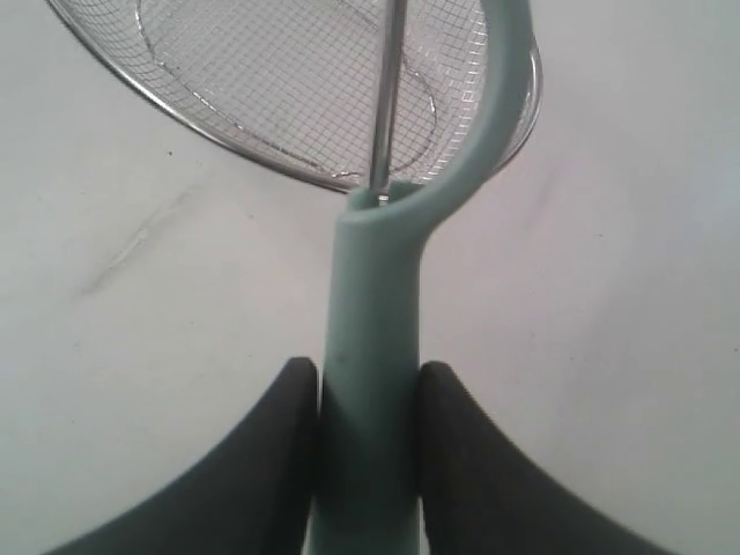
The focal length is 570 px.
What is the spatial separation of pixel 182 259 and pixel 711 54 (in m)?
0.439

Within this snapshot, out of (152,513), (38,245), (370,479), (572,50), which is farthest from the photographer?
(572,50)

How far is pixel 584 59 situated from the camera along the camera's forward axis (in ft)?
1.425

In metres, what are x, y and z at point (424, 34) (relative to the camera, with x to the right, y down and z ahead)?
(0.038, -0.148, 0.388)

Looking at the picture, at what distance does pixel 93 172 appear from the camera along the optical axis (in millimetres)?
328

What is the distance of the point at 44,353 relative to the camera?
0.287 m

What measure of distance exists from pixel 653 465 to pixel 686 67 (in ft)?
1.011

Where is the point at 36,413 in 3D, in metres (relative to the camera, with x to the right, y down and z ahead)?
(-0.159, 0.078, 0.276)

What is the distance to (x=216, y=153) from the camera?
34.8cm

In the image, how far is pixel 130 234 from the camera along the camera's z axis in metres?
0.318

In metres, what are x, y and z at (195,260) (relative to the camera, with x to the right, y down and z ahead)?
(-0.096, 0.005, 0.320)

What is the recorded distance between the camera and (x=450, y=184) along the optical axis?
0.109m

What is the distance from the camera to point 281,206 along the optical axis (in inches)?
13.47

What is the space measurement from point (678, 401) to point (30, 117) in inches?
16.31

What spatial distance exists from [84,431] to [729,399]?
1.186 ft

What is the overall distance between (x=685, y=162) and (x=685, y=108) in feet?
0.165

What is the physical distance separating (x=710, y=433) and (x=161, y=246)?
335 mm

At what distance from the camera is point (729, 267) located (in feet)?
1.266

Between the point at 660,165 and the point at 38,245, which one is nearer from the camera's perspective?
the point at 38,245

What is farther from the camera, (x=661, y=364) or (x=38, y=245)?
(x=661, y=364)

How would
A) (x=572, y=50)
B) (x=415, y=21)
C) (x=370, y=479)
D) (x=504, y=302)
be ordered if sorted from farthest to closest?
(x=572, y=50)
(x=415, y=21)
(x=504, y=302)
(x=370, y=479)

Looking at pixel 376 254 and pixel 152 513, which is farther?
pixel 376 254

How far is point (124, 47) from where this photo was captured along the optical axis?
355 millimetres
